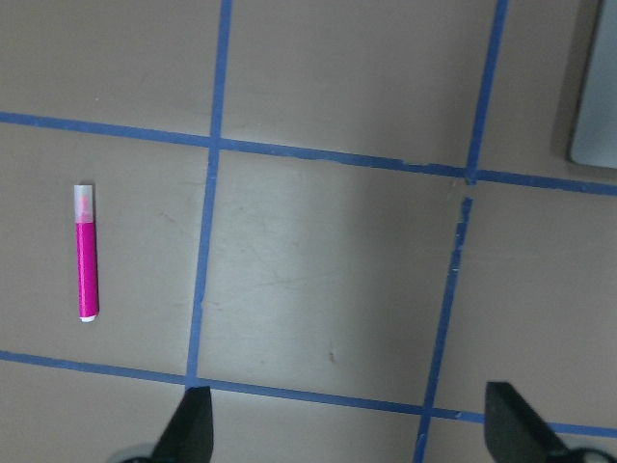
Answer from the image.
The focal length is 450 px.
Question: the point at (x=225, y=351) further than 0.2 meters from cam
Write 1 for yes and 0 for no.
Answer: 1

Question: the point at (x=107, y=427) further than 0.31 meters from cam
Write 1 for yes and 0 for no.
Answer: 1

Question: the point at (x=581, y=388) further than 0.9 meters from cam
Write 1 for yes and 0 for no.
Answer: 0

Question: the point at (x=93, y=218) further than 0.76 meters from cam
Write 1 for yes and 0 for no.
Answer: 0

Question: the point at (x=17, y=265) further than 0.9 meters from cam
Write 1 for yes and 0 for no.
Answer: 0

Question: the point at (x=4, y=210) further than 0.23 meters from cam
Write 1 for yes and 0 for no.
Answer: 1

